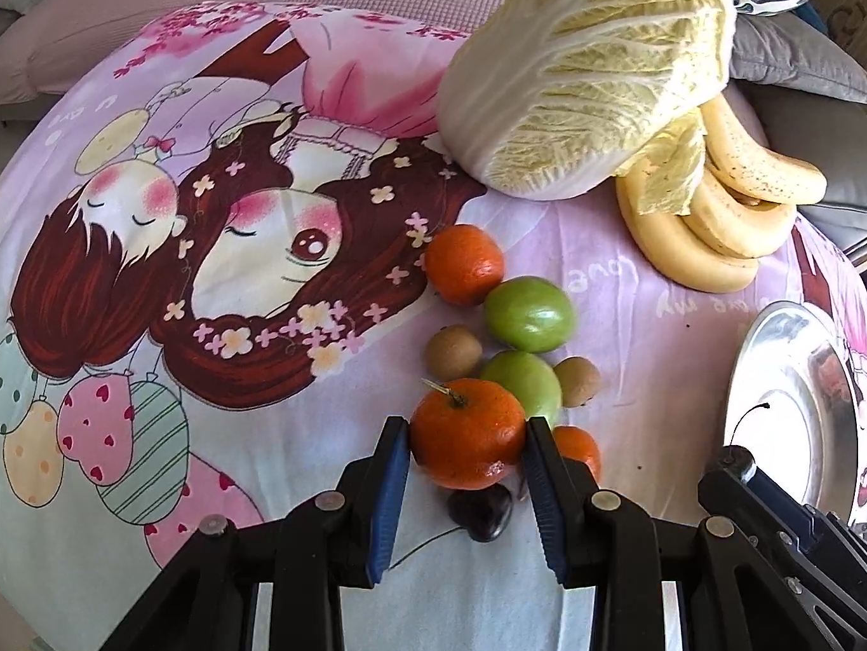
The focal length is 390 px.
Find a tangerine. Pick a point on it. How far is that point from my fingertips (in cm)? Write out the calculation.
Where the fingertips would meet: pixel (462, 430), depth ≈ 13.1 cm
Tangerine: pixel (469, 430), depth ≈ 11.0 cm
Ahead = object depth - fingertip depth = 11.0 - 13.1 = -2.1 cm
Right of the fingertips ≈ 0.2 cm
Down from the fingertips ≈ -0.6 cm
Total distance = sqrt(ahead^2 + right^2 + down^2) = sqrt((-2.1)^2 + 0.2^2 + (-0.6)^2) = 2.2 cm
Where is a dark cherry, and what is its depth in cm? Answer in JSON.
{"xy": [483, 513], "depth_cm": 15.1}
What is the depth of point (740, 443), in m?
0.21
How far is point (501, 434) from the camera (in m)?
0.11
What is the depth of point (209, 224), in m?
0.18
